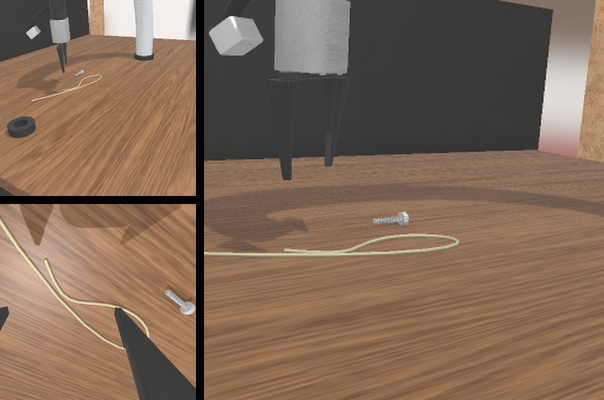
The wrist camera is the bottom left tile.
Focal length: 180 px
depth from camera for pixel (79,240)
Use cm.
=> 16.7 cm
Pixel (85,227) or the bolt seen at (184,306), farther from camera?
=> the bolt seen at (184,306)
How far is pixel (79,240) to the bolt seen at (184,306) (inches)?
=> 5.4 in
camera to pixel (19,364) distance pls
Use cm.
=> 25.0 cm
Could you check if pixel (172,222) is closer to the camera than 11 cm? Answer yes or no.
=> no
